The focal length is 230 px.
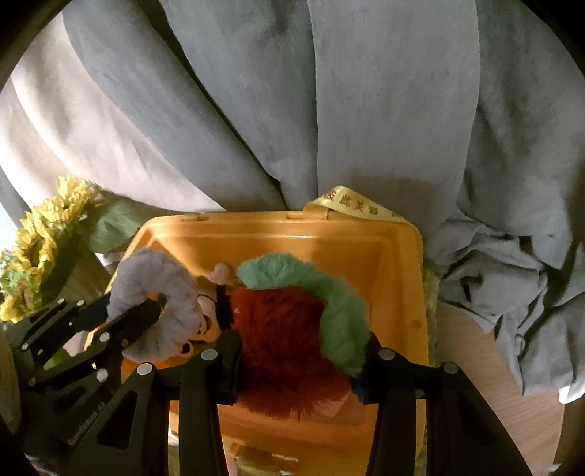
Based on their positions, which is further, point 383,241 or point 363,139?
point 383,241

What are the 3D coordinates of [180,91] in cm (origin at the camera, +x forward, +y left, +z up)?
(11.2, 8.1, 11.2)

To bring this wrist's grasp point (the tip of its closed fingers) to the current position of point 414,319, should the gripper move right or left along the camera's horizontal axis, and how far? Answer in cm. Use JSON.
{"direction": "right", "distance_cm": 7.5}

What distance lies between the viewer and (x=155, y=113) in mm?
124

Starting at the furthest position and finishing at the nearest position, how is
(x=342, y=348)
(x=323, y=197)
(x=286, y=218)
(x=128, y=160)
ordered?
1. (x=128, y=160)
2. (x=286, y=218)
3. (x=323, y=197)
4. (x=342, y=348)

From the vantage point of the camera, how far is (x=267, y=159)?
182 millimetres

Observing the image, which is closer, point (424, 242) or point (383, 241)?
point (383, 241)

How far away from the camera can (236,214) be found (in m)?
0.212

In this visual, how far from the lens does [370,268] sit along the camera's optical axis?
215mm

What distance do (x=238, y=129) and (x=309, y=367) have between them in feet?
0.546

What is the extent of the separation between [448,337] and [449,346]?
0.014 meters

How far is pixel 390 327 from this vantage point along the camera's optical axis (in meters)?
0.147

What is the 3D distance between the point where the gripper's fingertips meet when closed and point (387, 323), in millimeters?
78

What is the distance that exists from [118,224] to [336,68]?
0.305 meters

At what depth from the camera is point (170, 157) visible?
173 millimetres

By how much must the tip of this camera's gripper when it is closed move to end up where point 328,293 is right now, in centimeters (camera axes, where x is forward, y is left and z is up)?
(-4.3, -1.2, 2.0)

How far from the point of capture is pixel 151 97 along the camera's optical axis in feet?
0.361

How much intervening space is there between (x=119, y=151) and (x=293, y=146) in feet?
0.791

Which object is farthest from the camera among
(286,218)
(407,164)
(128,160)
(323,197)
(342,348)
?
(128,160)

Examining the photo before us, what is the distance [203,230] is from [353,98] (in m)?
0.185

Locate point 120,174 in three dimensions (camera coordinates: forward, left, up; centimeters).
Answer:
(22.5, 24.0, 10.6)

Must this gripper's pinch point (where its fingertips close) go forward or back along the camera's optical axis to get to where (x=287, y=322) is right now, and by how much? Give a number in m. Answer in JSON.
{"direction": "back", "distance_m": 0.049}

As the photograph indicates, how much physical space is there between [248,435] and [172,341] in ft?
0.315

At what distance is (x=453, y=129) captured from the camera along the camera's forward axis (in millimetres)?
99

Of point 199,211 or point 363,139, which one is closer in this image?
point 363,139

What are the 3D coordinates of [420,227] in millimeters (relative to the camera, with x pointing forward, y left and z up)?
(195, -121, 23)

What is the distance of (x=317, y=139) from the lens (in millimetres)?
147
